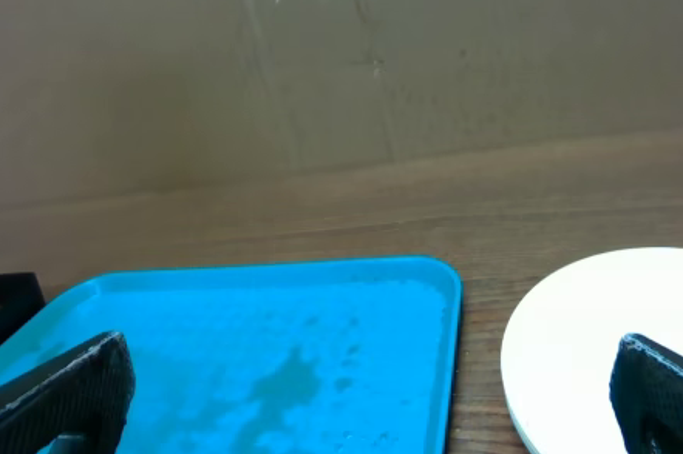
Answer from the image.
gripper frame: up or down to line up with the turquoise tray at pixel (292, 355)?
Down
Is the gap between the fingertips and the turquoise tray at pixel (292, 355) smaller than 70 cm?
Yes
